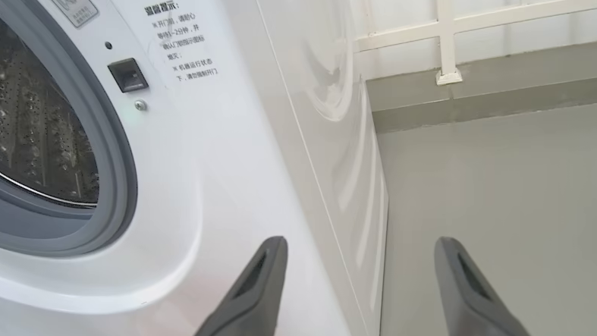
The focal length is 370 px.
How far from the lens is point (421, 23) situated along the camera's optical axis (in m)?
0.996

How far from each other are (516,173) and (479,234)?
0.201 metres

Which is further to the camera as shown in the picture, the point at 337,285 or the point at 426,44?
the point at 426,44

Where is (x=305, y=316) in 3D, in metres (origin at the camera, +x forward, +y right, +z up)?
(0.385, 0.007, -0.155)

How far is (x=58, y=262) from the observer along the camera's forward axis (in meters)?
0.456

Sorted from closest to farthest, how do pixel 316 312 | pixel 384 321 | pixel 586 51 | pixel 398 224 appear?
1. pixel 316 312
2. pixel 384 321
3. pixel 398 224
4. pixel 586 51

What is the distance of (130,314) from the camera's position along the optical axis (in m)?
0.447

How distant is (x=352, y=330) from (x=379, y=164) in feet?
1.180

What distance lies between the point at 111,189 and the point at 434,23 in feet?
2.929

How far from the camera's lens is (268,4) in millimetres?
281

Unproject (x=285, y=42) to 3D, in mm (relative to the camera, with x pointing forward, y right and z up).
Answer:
(305, -10, 99)

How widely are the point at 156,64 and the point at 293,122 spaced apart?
10.3 cm

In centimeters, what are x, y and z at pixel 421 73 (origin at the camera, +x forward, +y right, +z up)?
(112.4, 37.6, 28.9)

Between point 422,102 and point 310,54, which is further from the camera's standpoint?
point 422,102

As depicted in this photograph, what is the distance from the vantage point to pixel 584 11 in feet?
3.213

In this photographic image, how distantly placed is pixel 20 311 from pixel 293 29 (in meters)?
0.499

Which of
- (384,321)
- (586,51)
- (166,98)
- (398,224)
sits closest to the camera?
(166,98)

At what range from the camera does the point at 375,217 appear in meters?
0.584

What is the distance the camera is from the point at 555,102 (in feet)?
2.954

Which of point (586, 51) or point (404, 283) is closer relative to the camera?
point (404, 283)

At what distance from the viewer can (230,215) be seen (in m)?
0.321

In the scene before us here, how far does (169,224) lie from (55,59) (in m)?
0.164

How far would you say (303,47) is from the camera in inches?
13.58
